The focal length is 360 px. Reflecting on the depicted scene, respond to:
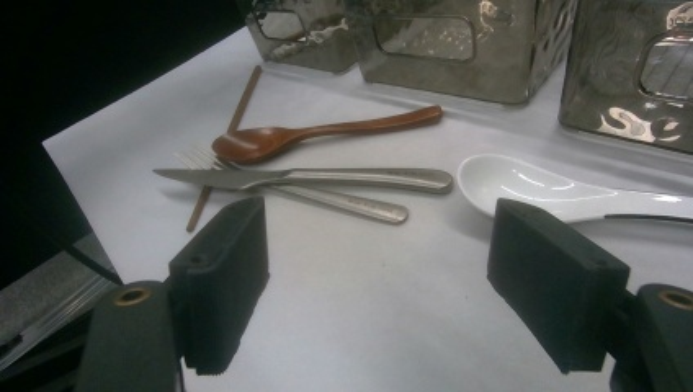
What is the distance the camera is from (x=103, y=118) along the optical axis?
44.9 centimetres

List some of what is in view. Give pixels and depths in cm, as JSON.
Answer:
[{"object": "fork", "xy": [344, 203], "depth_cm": 22.2}, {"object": "white spoon", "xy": [540, 188], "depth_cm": 18.3}, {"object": "wooden spoon", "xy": [327, 133], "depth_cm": 27.8}, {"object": "knife", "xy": [327, 175], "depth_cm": 23.7}]

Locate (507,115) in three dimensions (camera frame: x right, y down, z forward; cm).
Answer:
(11.0, -5.5, 24.2)

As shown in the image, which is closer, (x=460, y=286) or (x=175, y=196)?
(x=460, y=286)

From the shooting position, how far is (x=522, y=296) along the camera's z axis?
85 mm

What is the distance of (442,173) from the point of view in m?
0.21

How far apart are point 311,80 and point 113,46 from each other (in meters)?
0.82

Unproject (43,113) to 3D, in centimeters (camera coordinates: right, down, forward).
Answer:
(-79.1, -21.6, 92.2)

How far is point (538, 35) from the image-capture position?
0.21 meters

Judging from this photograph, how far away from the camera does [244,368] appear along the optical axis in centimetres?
16.8

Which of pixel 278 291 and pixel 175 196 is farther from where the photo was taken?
pixel 175 196

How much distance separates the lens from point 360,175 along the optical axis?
0.23 meters

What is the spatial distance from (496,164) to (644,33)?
0.273 ft

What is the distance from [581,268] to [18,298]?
5.668 ft

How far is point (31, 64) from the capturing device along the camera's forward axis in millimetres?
855

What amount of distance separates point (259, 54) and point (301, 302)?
0.38m

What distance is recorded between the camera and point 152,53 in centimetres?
94.8

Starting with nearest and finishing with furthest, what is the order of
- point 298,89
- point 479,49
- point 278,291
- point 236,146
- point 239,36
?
point 278,291
point 479,49
point 236,146
point 298,89
point 239,36
